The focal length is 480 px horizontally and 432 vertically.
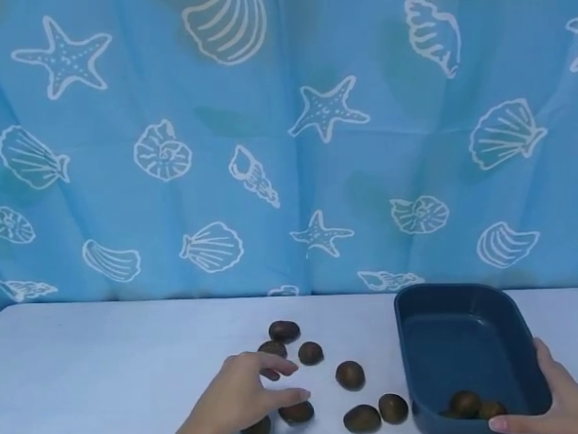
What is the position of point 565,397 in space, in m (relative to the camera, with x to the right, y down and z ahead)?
(0.287, 0.206, 0.479)

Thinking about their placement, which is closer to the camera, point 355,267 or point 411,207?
point 411,207

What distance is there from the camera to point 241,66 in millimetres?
567

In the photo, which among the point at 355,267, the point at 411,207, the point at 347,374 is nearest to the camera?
the point at 347,374

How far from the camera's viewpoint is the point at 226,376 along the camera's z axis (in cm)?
49.8

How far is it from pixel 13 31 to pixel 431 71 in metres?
0.454

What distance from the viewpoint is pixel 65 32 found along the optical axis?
1.776 feet

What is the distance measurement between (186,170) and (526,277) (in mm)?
548

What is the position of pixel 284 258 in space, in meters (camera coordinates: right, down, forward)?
(-0.007, 0.071, 0.737)

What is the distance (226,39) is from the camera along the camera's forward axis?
548 mm

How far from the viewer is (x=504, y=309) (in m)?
0.650

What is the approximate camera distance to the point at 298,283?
766 millimetres

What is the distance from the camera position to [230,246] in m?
0.736

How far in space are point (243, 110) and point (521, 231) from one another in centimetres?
44.0

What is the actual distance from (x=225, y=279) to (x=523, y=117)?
19.33 inches

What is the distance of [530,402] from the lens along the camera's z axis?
552mm

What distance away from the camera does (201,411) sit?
1.534 ft

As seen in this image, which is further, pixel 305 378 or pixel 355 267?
pixel 355 267

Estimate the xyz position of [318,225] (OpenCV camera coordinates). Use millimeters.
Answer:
(43, 15, 706)

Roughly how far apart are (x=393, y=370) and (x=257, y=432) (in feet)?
0.680

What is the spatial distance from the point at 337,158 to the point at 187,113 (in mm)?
202

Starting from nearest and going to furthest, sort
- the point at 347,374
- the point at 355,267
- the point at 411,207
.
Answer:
1. the point at 347,374
2. the point at 411,207
3. the point at 355,267
